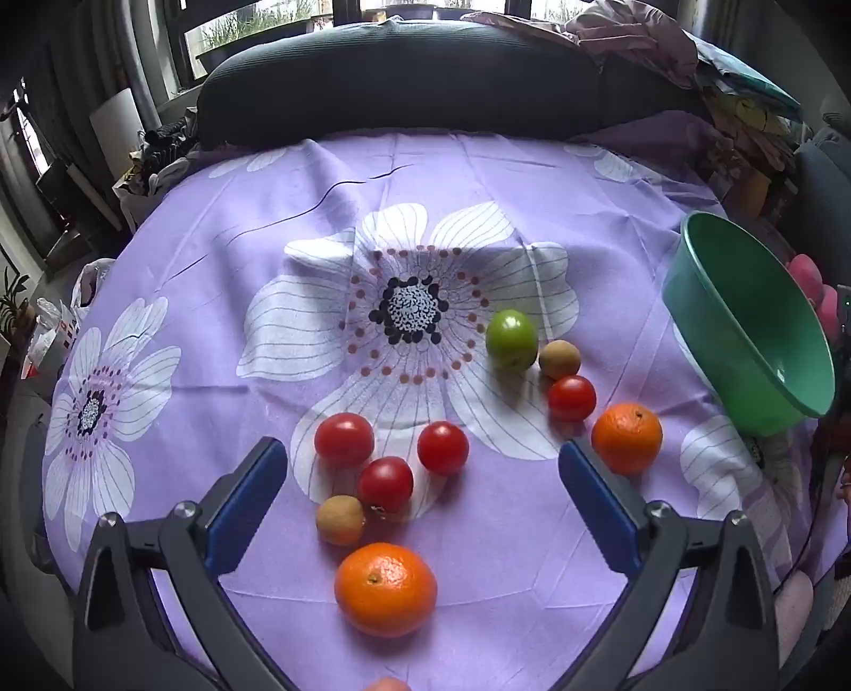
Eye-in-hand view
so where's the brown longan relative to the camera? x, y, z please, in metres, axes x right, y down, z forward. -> [-0.039, 0.079, 0.131]
